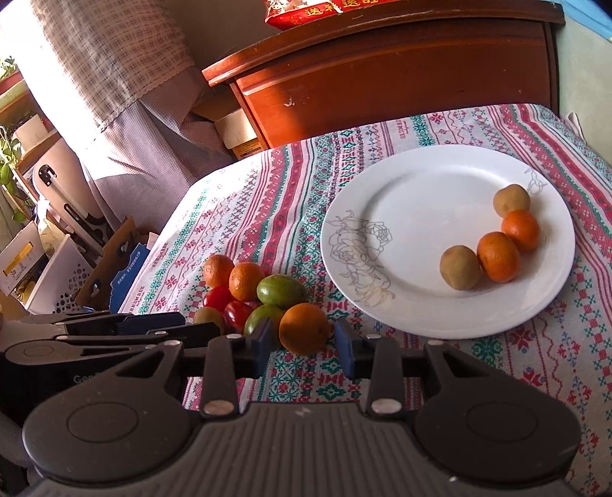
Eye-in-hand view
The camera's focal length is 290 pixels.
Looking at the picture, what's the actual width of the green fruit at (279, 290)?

about 23 millimetres

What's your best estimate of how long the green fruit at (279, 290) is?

about 37 millimetres

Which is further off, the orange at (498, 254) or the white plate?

the white plate

